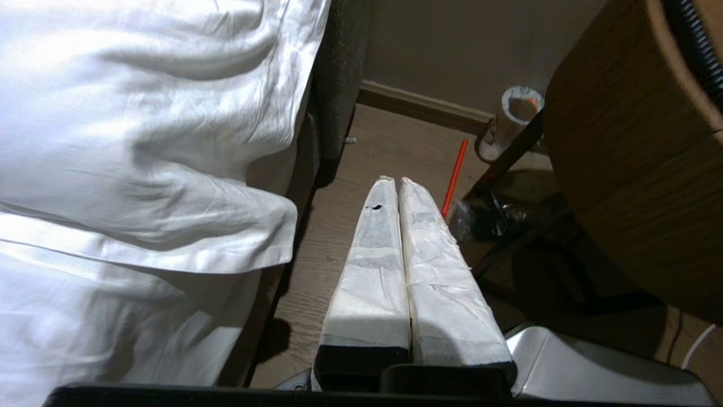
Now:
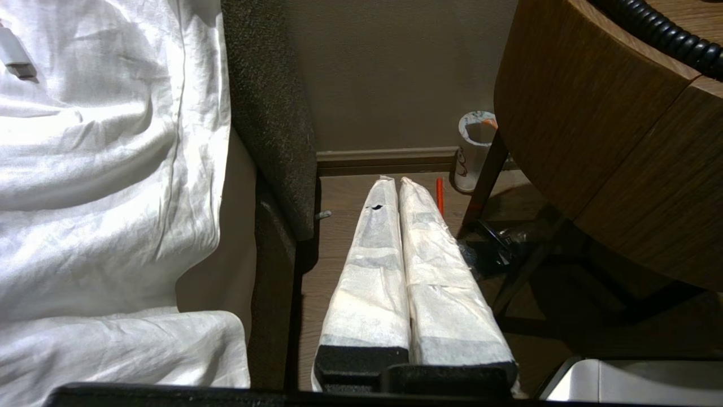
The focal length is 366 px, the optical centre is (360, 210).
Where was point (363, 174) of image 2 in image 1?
[396, 113]
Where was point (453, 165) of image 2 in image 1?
[483, 132]
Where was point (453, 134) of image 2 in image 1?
[494, 102]
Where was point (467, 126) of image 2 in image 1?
[511, 99]
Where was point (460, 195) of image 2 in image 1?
[479, 161]
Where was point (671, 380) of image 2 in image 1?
[597, 360]
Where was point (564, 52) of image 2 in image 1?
[628, 70]
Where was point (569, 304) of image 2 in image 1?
[540, 285]
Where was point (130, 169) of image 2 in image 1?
[243, 60]
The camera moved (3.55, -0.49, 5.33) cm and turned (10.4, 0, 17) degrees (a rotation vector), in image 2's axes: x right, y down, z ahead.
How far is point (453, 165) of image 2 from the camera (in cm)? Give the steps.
Same point in image 1: (483, 132)
Lens distortion: small
Corrected for the turn = (483, 132) rotated by (-10.4, 0, -17) degrees = (462, 167)
Parallax in x = 462 − 453 = 9 px, too small to triangulate
Depth ≈ 87.3 cm
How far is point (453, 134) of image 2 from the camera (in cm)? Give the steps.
Same point in image 1: (494, 102)
Lens distortion: small
Corrected for the turn = (494, 102) rotated by (-10.4, 0, -17) degrees = (462, 138)
Parallax in x = 462 − 453 = 9 px, too small to triangulate
Depth ≈ 84.3 cm
